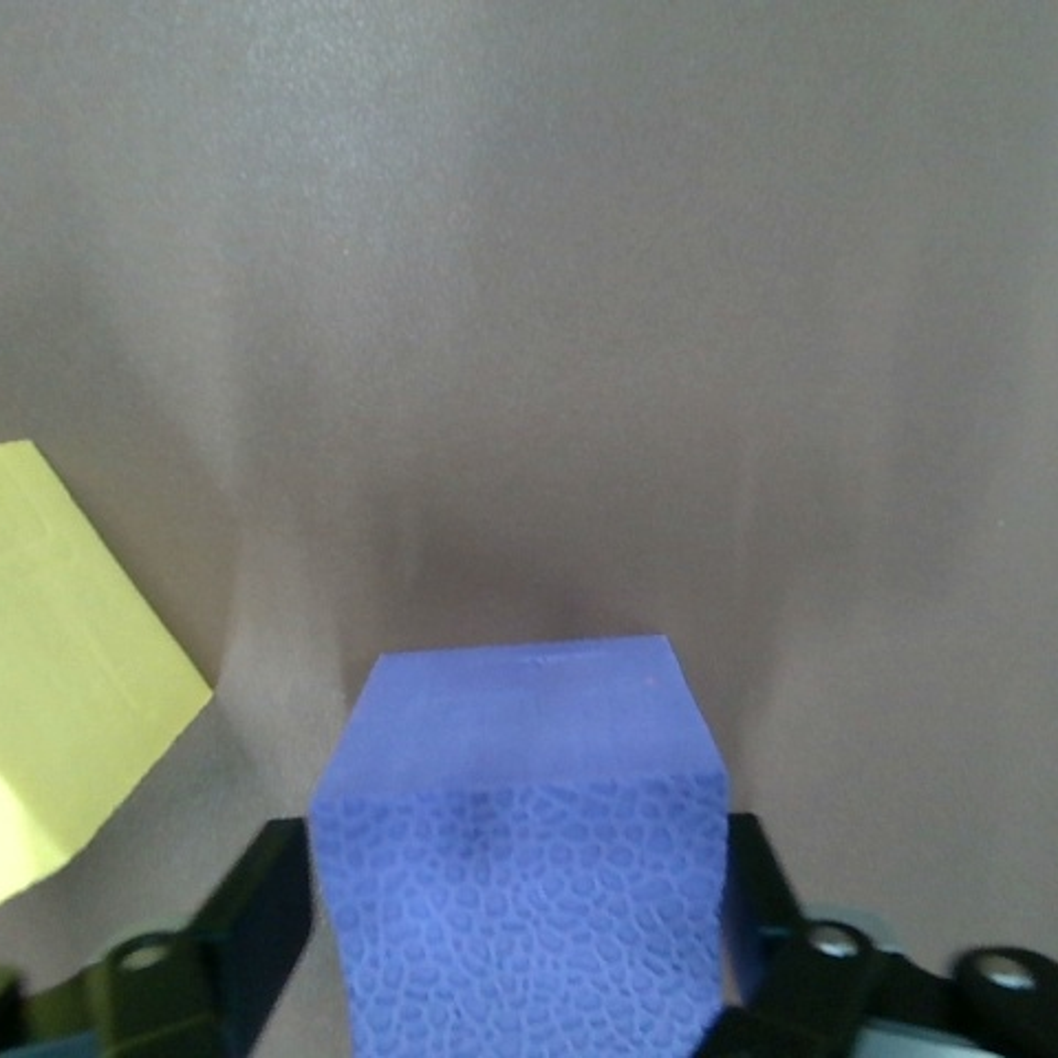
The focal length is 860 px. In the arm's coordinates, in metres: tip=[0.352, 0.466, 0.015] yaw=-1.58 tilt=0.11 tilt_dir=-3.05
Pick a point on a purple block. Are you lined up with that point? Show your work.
Purple block: pixel (516, 849)
Spot straight below the gripper: (512, 843)
Error right in the picture ≈ 0.003 m
Error up in the picture ≈ 0.025 m
Picture right, in the arm's axes = (cos(yaw), sin(yaw)) = (cos(-1.58), sin(-1.58)) = (-0.009, -1.000)
Picture up, in the arm's axes = (-sin(yaw), cos(yaw)) = (1.000, -0.009)
Move = error right × picture right + error up × picture up = 0.003 × (-0.009, -1.000) + 0.025 × (1.000, -0.009) = (0.025, -0.003) m
Goal = tip + move = (0.352, 0.466) + (0.025, -0.003) = (0.377, 0.463) m
Length of the move = √(0.025² + (-0.003)²) = 0.025 m
Lined up (within 0.02 m)? 0.025 ≥ 0.02, so no
